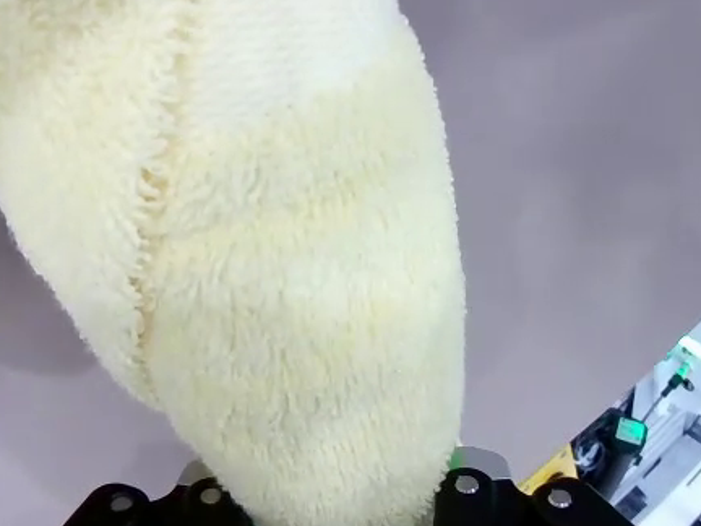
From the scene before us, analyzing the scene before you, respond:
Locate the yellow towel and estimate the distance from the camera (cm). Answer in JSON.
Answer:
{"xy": [253, 265], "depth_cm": 9.7}

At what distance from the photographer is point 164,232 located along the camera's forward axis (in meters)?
0.094

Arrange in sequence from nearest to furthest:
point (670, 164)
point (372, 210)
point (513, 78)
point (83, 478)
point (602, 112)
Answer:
point (372, 210) < point (83, 478) < point (513, 78) < point (602, 112) < point (670, 164)

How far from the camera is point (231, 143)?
0.094 meters

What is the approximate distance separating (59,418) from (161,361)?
0.266 feet

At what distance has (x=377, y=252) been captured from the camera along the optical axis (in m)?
0.104

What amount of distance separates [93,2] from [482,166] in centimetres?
14.5

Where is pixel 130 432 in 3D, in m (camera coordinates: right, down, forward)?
(-0.068, 0.053, 0.169)

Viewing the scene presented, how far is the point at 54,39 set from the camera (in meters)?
0.083

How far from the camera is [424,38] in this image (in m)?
0.167

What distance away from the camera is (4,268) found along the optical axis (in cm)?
13.2

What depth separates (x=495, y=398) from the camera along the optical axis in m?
0.254

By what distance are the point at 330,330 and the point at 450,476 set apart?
41 mm

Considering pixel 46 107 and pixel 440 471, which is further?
pixel 440 471

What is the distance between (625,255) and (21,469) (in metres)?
0.270

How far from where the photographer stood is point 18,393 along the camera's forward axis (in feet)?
0.478

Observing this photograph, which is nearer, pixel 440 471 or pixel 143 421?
pixel 440 471

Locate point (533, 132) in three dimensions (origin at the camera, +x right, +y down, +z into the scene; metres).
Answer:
(0.067, -0.047, 0.204)
